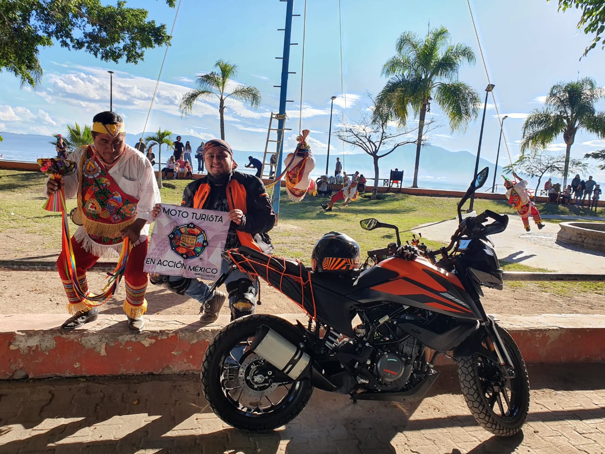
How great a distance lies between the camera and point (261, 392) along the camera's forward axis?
7.81 ft

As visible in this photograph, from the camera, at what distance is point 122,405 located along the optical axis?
2539mm

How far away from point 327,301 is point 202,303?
4.58ft

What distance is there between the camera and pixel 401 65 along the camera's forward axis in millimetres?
26297

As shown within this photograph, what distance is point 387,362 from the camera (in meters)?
2.32

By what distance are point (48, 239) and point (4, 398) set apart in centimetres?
582

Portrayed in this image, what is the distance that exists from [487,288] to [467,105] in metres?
22.5

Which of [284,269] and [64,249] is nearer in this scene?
[284,269]

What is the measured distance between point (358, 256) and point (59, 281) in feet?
13.8

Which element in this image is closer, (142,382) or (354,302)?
(354,302)

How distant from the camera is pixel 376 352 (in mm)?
2379

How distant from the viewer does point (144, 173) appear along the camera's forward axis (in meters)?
3.03

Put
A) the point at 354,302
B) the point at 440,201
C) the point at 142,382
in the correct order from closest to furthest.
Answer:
the point at 354,302
the point at 142,382
the point at 440,201

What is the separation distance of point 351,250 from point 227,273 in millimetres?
913

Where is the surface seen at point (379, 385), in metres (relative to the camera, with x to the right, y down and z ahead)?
(0.47, 0.96, 2.35)

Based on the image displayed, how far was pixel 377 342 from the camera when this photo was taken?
2408 millimetres

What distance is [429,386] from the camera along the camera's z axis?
2422 mm

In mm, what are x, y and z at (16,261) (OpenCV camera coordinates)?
(-2425, 295, 3289)

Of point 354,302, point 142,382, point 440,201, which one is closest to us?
point 354,302

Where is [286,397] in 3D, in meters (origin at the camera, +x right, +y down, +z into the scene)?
(-0.10, 1.08, 2.46)

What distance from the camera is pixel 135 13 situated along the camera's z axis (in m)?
12.0

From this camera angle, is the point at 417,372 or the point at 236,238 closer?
the point at 417,372

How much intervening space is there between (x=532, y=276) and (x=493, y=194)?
971 inches
